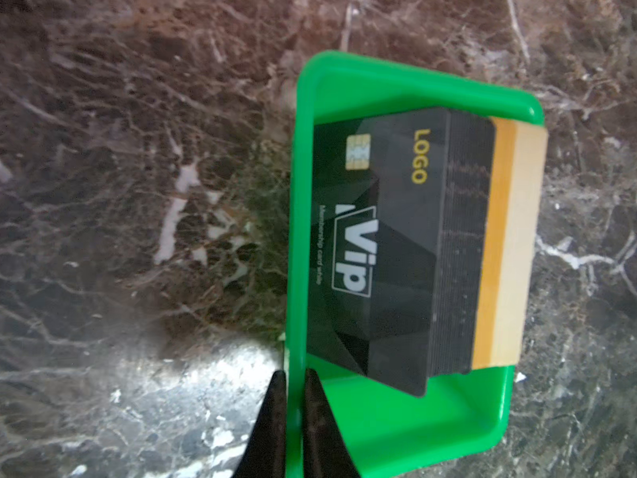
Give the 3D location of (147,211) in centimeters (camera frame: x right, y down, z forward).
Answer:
(-6.7, -1.0, 9.7)

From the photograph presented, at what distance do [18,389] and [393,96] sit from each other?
16.7cm

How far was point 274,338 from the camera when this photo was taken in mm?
123

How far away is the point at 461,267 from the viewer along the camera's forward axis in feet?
0.308

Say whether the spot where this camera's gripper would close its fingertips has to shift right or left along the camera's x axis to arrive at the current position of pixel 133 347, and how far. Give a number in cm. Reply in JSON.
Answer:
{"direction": "left", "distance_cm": 6.4}

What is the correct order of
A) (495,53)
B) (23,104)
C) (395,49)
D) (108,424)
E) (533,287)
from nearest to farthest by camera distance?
1. (23,104)
2. (108,424)
3. (395,49)
4. (495,53)
5. (533,287)

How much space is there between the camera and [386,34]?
123 millimetres

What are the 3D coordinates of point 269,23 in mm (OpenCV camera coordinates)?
(-20, -81, 104)

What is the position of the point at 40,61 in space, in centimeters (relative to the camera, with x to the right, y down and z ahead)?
(-9.4, -5.6, 8.0)

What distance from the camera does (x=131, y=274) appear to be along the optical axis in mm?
98

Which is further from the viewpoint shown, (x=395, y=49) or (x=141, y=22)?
(x=395, y=49)

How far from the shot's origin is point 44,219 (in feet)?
0.282

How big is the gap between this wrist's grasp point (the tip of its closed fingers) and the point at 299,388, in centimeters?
1.5

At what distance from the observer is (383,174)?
9.3 centimetres

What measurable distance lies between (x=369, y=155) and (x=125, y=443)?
14.5cm

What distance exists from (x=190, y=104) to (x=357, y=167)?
6.8 cm

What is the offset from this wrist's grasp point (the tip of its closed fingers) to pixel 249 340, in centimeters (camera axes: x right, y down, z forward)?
(-2.1, -0.6, 2.4)

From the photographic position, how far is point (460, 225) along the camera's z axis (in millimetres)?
91

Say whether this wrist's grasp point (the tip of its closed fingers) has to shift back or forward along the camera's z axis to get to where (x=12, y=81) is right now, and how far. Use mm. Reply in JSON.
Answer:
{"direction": "back", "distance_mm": 17}

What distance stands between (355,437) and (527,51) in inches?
7.83

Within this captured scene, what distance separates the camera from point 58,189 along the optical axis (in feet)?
0.283

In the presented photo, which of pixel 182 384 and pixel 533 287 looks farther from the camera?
pixel 533 287

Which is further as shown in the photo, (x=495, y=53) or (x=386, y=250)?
(x=495, y=53)

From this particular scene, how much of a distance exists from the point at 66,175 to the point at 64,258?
2.8 centimetres

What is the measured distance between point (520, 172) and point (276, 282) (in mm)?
100

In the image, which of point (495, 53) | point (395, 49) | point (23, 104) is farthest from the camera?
point (495, 53)

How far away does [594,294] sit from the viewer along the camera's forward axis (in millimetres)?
202
